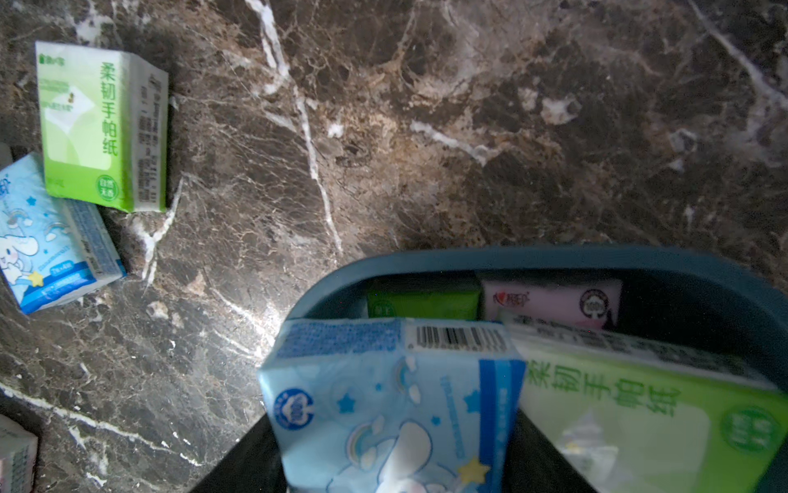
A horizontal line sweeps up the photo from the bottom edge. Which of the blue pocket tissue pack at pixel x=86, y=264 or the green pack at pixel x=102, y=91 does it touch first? the blue pocket tissue pack
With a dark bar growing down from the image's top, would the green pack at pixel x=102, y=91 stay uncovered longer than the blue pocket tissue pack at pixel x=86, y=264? no
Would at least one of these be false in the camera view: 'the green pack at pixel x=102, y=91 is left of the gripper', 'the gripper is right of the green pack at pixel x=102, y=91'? no
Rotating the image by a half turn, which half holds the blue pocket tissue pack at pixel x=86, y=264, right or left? right
